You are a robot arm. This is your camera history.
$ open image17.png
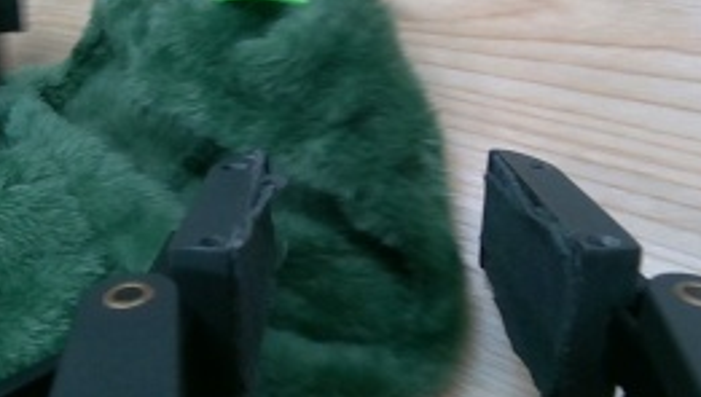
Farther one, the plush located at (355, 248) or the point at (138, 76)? The point at (138, 76)
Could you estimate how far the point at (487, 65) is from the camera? Roughly 138 mm
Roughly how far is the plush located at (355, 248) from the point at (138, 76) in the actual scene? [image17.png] Roughly 67 mm
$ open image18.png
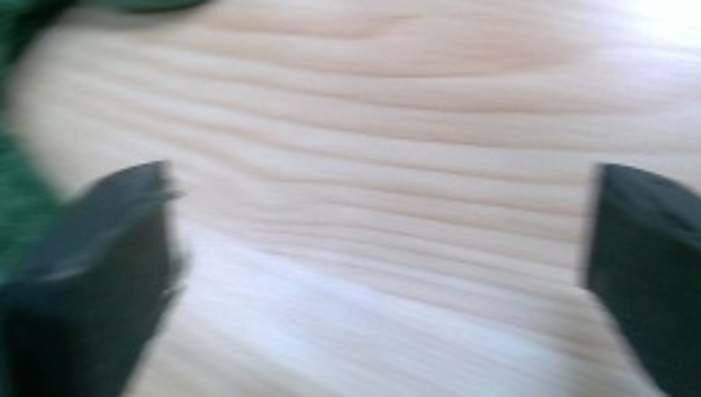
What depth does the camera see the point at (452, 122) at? Roughly 151 mm
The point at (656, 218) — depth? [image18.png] Roughly 77 mm
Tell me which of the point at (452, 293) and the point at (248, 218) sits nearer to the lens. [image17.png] The point at (248, 218)
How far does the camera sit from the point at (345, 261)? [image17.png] Roughly 98 mm
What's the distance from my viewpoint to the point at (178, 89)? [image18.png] Roughly 176 mm
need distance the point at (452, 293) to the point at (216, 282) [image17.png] Roughly 44 mm
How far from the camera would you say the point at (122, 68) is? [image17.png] Roughly 131 mm
